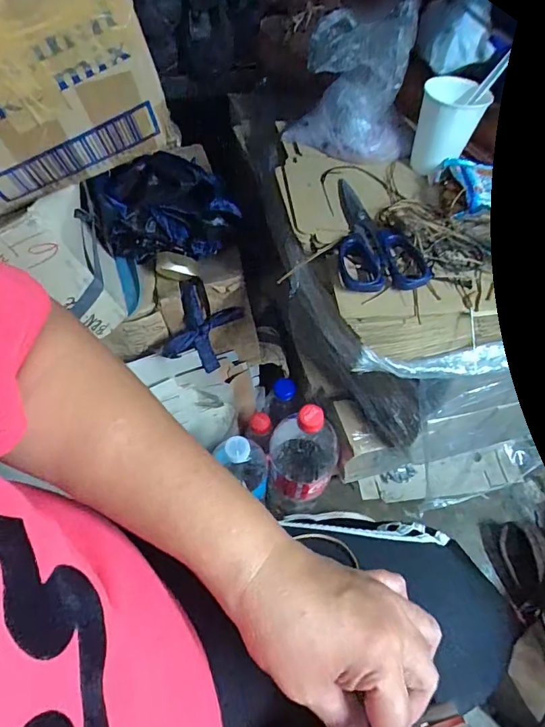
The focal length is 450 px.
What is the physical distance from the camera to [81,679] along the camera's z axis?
0.143 meters

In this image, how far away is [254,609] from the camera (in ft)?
0.746

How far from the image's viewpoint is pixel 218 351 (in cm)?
63.0

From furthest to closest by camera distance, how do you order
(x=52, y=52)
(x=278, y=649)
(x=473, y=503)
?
(x=473, y=503) > (x=52, y=52) > (x=278, y=649)

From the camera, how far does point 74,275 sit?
0.460 meters

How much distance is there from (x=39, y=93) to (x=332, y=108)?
313 mm

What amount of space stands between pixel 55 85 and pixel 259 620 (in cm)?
40.4

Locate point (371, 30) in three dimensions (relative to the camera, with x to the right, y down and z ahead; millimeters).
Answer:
(100, -334, 454)

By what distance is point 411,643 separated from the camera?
0.786 ft

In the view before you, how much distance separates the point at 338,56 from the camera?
485mm

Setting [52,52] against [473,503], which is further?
[473,503]

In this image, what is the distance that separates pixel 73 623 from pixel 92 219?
46.0cm

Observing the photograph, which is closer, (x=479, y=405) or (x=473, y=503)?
(x=479, y=405)

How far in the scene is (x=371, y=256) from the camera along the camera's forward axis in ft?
1.455

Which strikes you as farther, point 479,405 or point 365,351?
point 479,405

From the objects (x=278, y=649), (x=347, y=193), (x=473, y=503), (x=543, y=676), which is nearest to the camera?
(x=278, y=649)

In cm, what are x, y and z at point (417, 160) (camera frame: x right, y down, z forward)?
(16.9, -23.8, 53.1)

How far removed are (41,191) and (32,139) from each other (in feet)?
0.202

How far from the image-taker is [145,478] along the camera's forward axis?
0.240m

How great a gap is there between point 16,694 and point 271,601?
13.0 cm

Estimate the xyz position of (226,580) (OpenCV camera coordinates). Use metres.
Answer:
(-0.023, 0.112, 0.233)

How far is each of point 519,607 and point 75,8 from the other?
83.2 centimetres

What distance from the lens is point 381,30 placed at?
453 mm
